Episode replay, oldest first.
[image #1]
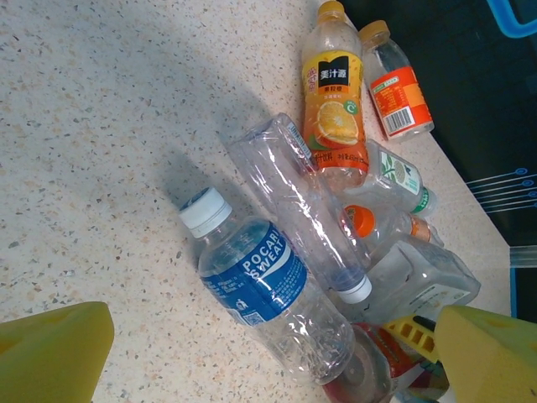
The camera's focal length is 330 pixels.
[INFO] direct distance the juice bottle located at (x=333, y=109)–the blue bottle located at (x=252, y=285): 182 millimetres.
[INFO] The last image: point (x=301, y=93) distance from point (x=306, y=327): 242 millimetres.
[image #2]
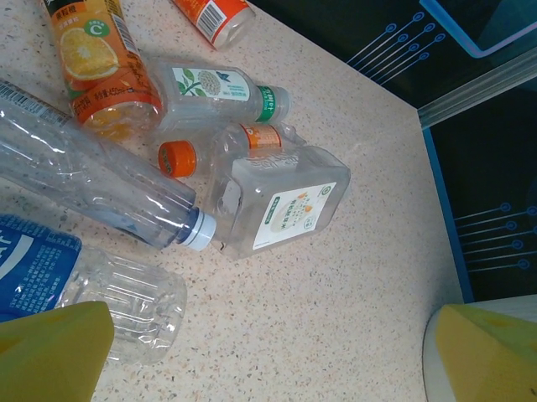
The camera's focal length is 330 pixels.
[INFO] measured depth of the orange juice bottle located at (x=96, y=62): 228 millimetres.
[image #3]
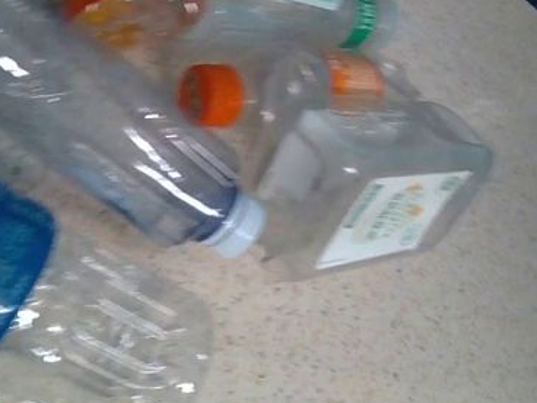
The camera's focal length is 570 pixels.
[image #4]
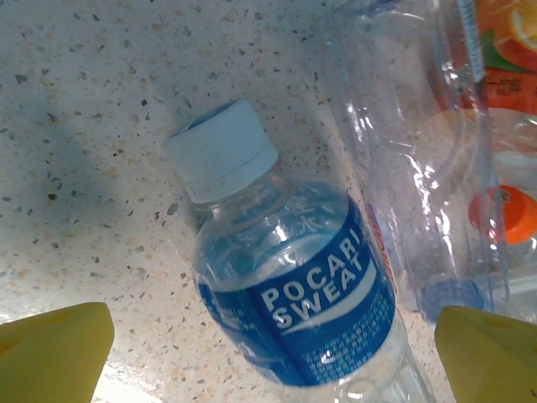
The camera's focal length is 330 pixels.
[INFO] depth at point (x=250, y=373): 164 millimetres.
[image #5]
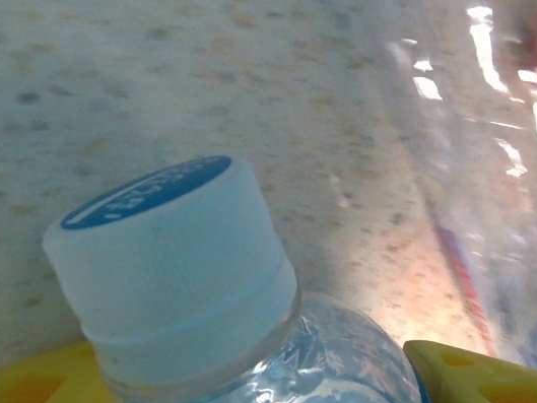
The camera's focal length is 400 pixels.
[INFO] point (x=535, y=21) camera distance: 137 millimetres.
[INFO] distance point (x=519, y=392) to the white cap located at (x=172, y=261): 63 millimetres.
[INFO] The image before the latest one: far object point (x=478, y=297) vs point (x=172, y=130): Point (x=478, y=297).
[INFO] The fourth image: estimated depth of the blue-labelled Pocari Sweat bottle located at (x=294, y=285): 89 millimetres.
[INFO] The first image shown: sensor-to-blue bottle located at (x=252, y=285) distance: 201 millimetres.
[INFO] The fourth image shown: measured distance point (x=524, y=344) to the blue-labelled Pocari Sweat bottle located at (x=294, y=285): 51 millimetres.
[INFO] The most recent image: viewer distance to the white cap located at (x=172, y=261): 59 millimetres.
